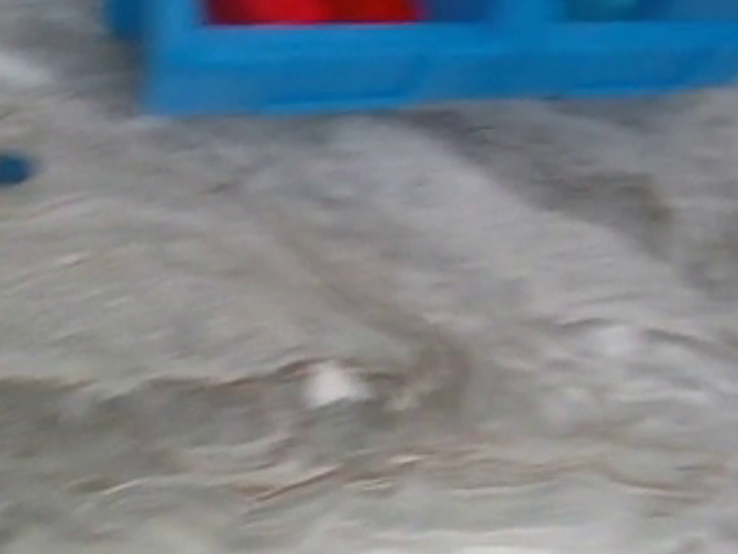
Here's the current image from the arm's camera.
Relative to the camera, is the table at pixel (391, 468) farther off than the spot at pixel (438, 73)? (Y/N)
N

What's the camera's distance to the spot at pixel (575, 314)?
around 41.6 cm

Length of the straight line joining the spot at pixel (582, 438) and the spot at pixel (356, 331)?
around 9.9 cm

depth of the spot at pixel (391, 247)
around 40.1 cm

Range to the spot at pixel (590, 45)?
around 42.7 cm

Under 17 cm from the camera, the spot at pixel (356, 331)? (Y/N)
N

